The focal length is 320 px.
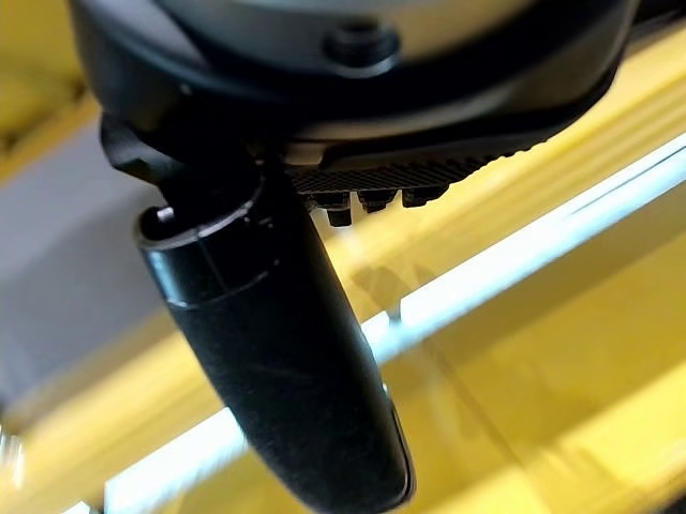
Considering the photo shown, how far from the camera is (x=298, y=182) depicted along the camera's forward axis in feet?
0.234

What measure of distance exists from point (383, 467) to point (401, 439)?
10 millimetres

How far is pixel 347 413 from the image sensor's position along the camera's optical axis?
0.241 ft

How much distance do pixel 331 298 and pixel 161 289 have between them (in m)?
0.033

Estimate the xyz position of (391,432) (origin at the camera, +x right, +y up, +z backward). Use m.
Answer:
(0.013, -0.043, -0.084)

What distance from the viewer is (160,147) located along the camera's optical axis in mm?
55

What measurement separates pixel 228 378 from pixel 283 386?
11mm

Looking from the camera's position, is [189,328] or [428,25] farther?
[189,328]

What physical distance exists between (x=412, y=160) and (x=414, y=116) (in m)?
0.015

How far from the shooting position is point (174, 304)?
0.201 feet

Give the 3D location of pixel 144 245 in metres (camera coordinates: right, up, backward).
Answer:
(-0.035, 0.004, -0.058)

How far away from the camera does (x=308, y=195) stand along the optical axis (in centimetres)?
8.8

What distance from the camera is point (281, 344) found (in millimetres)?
64

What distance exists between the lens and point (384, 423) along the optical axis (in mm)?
81

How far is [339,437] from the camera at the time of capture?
75 mm

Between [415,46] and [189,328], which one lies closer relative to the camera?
[415,46]

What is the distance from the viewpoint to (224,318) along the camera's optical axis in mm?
62

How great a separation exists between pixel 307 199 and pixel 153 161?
0.045 metres

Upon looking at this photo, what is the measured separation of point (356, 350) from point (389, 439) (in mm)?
29

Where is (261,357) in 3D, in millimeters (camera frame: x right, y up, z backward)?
(-16, -18, -65)
